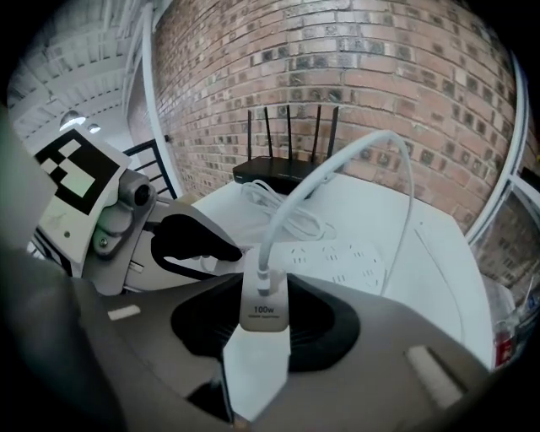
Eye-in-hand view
| the surface at (252, 168) depth estimate | 369 mm |
| the surface at (206, 160) to the surface at (289, 148) straight line | 739 mm |
| the surface at (357, 191) camera range | 327 mm |
